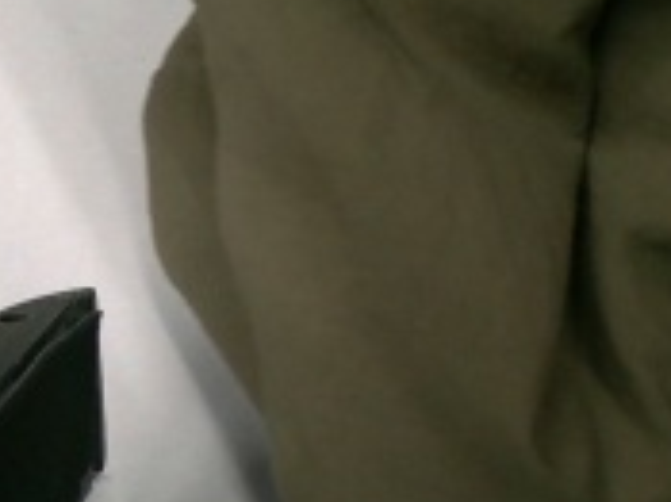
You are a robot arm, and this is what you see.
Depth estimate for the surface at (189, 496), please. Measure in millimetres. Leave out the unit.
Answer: 111
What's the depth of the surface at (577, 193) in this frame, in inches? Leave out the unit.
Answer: 3.1
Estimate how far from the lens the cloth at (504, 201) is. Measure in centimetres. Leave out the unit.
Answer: 7.4
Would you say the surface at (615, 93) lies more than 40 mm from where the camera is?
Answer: Yes.
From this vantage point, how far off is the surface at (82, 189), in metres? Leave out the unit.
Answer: 0.136
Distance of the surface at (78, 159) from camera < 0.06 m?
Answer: No.
